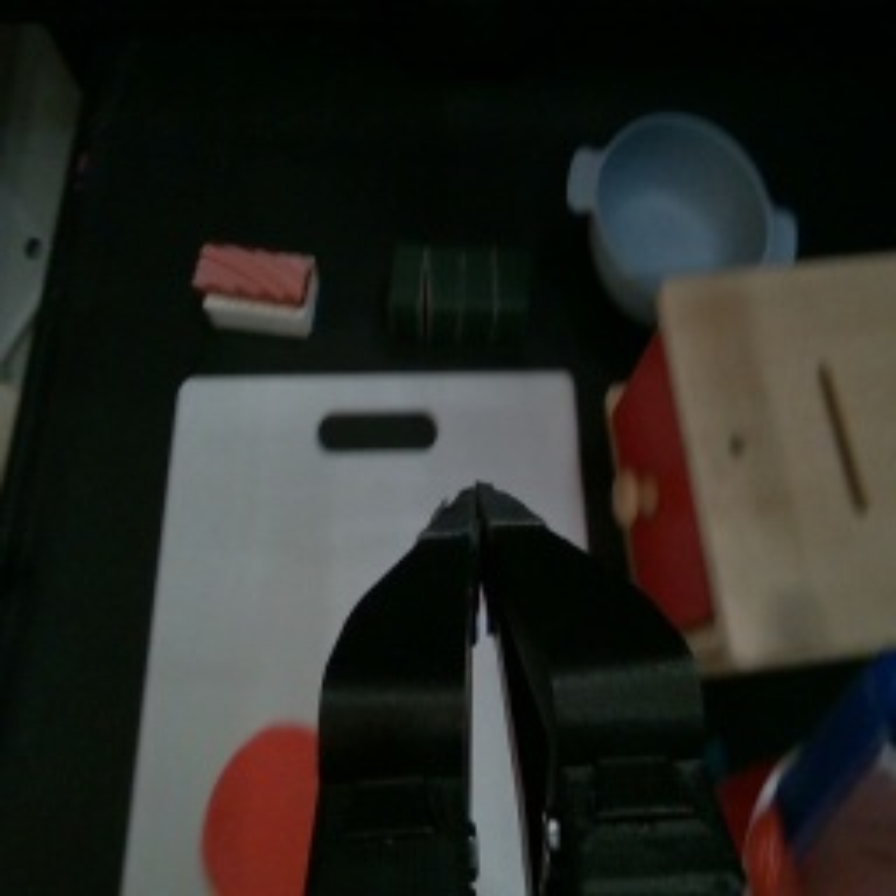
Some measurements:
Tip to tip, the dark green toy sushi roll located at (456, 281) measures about 93 mm.
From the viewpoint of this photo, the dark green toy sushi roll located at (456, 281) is 365 mm away.
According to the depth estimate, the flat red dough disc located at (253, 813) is 298 mm from the camera.
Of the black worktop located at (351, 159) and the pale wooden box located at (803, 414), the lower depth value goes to the pale wooden box.
